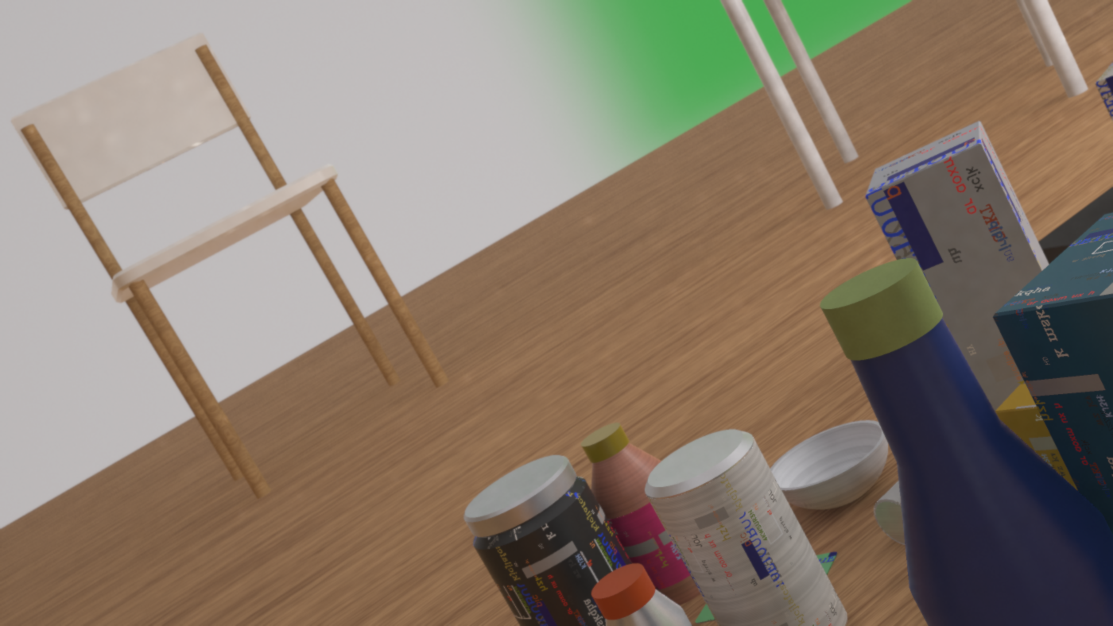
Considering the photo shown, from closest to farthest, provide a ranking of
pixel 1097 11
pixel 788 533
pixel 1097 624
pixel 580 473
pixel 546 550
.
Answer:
pixel 1097 624, pixel 788 533, pixel 546 550, pixel 580 473, pixel 1097 11

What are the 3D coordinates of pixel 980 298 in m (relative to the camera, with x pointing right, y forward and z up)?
(0.238, 0.640, 0.008)

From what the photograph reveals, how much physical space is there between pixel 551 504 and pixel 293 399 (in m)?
2.706

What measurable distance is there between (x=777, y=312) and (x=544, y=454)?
1.065 ft

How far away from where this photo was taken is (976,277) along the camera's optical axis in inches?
25.09

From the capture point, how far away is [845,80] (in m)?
3.763

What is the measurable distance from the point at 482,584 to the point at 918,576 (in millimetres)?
697

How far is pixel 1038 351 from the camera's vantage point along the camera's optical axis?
0.336 metres

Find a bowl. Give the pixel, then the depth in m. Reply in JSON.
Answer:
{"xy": [831, 461], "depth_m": 0.819}

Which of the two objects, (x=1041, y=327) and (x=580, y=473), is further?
(x=580, y=473)

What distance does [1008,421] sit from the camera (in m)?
0.569

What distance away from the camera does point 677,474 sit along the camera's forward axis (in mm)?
609

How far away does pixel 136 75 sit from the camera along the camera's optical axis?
2343mm

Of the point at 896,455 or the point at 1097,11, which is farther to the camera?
the point at 1097,11

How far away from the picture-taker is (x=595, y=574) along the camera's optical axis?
70.3 centimetres

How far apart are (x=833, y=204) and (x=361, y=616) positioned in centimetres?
104.4

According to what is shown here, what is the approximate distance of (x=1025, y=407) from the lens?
1.832 feet

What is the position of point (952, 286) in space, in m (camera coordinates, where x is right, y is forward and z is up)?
(0.223, 0.643, 0.015)
